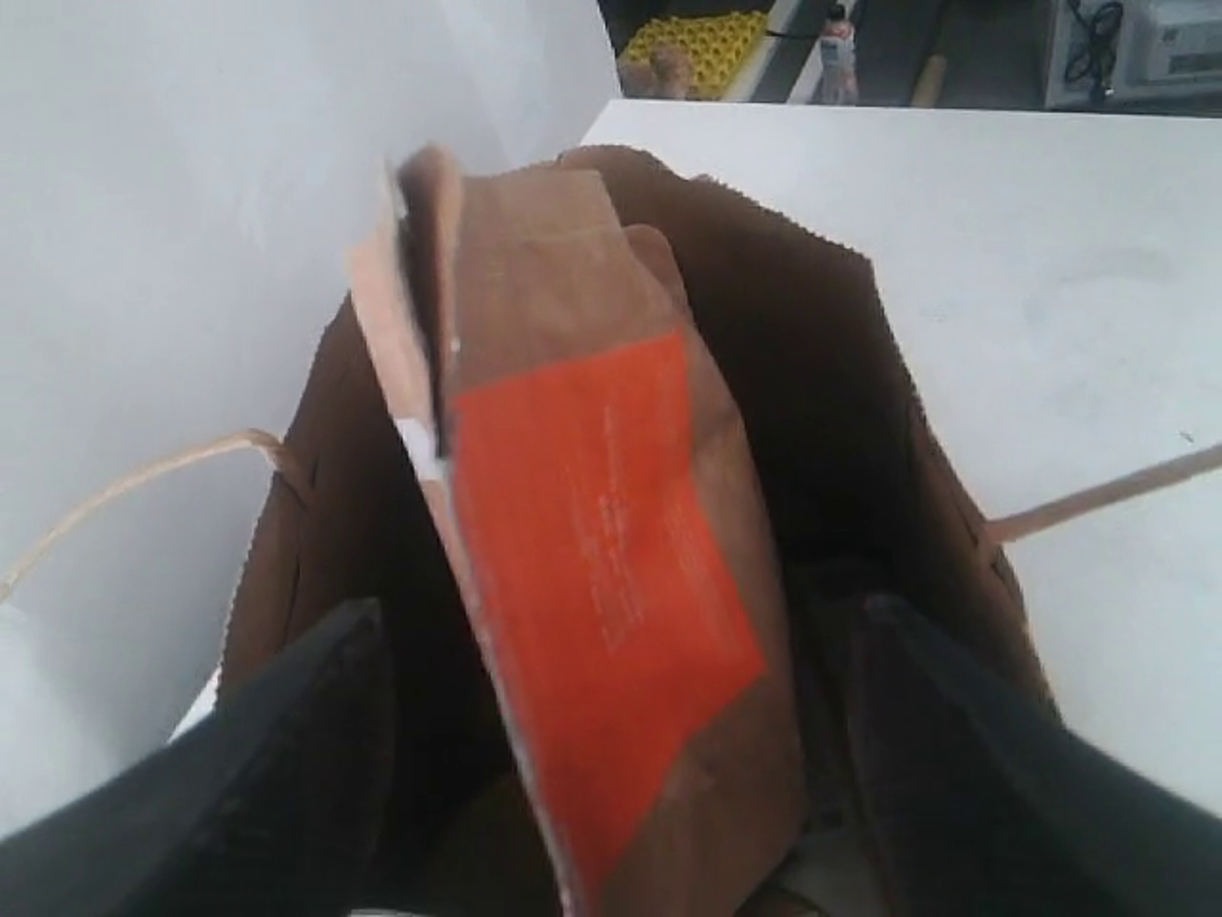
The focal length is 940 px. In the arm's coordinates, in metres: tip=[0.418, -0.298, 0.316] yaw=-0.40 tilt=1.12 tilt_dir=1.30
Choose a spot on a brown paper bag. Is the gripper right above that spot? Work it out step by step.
Brown paper bag: pixel (562, 405)
Going straight down, the gripper lands at: (678, 776)
Error right in the picture ≈ -0.006 m
Error up in the picture ≈ 0.037 m
Picture right, in the arm's axes = (cos(yaw), sin(yaw)) = (cos(-0.40), sin(-0.40)) = (0.921, -0.389)
Picture up, in the arm's axes = (-sin(yaw), cos(yaw)) = (0.389, 0.921)
Move = error right · picture right + error up · picture up = -0.006 · (0.921, -0.389) + 0.037 · (0.389, 0.921) = (0.009, 0.036) m
Target = tip + move = (0.418, -0.298) + (0.009, 0.036) = (0.427, -0.262) m
Distance to move = √(0.009² + 0.036²) = 0.037 m
Lined up (within 0.02 m)? 0.037 ≥ 0.02, so no
